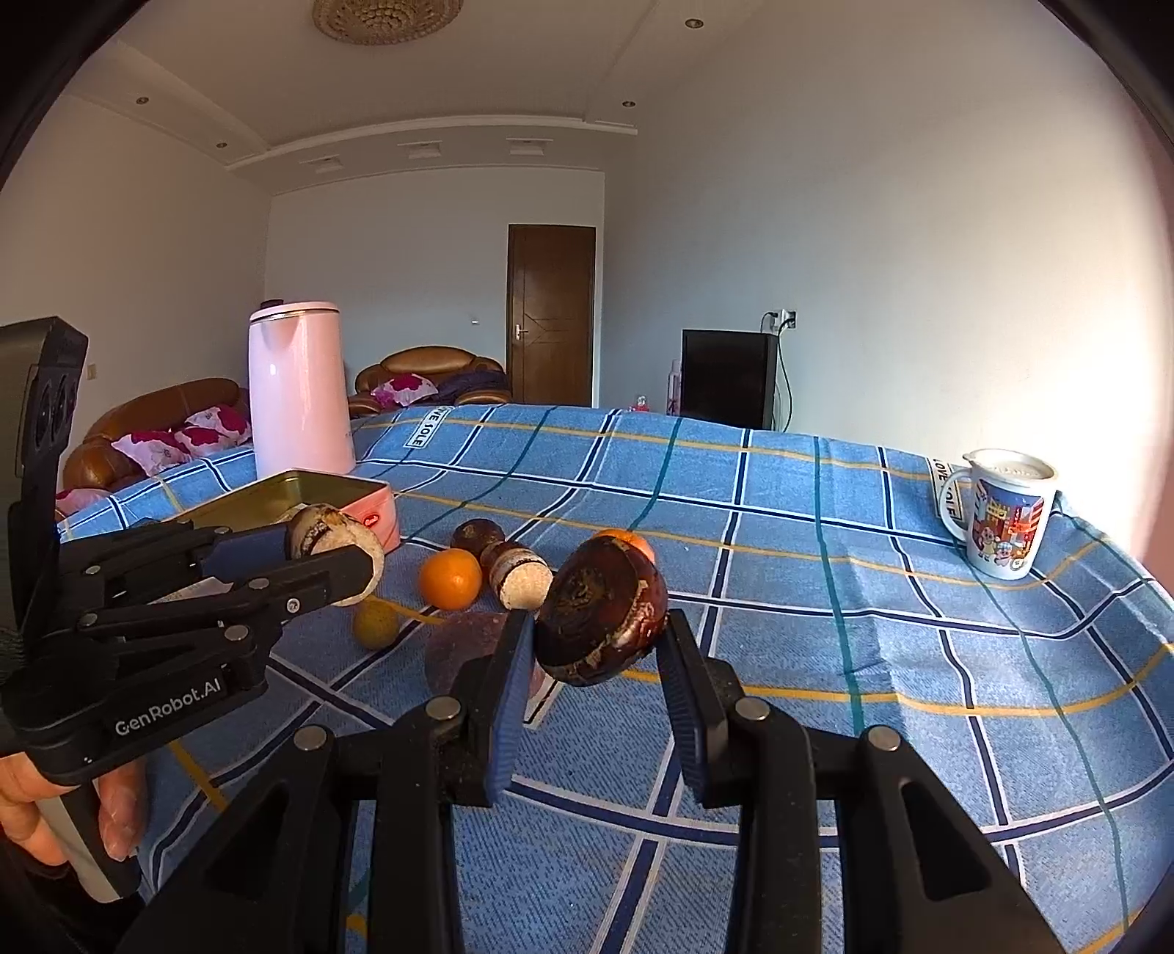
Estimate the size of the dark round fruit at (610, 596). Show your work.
Physical span ≈ 3.8 cm
Edge pixels: (568, 683), (635, 548)
Span in pixels = √((635 − 568)² + (683 − 548)²) = 151 px
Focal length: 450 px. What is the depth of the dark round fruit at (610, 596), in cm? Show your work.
Distance = focal length × physical span ÷ span in pixels = 450 × 3.8 ÷ 151 = 11.3 cm
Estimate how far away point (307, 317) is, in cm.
40.0
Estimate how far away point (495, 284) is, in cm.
396.7
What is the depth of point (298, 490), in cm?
36.9
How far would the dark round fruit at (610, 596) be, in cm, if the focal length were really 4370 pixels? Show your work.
Distance = focal length × physical span ÷ span in pixels = 4370 × 3.8 ÷ 151 = 110.0 cm
